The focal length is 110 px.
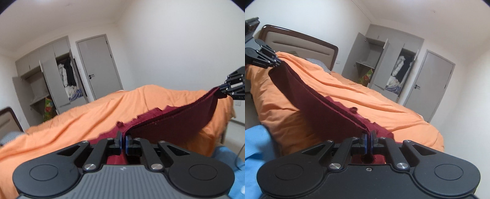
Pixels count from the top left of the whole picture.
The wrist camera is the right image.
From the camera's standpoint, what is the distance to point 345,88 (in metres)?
1.041

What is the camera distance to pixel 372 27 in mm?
3067

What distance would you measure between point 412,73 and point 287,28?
10.196ft

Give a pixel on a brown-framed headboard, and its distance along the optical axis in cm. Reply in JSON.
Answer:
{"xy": [298, 42], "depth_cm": 146.2}

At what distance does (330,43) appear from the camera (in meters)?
2.313

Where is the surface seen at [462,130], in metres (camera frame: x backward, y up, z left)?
(-1.559, -0.452, -1.723)

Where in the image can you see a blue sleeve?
(253, 150)

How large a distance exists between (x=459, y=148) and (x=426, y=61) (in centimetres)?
232.5

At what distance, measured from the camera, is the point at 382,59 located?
3.074 metres

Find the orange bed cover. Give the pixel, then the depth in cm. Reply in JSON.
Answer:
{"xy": [382, 107], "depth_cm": 92.5}

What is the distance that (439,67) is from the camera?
2.573m

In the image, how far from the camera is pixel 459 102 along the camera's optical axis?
83.38 inches

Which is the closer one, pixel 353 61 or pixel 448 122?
pixel 448 122

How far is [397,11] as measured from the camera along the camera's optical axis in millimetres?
2066

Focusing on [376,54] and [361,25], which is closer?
[361,25]

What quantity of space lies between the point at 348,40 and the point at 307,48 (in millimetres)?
1405

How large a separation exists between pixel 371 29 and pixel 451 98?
125.82 inches

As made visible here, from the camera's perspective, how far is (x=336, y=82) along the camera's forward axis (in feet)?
3.535

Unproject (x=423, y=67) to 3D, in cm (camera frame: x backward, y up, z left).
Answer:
(-274.5, 105.6, -147.5)

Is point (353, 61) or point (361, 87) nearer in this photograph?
point (361, 87)

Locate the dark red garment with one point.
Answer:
(324, 113)
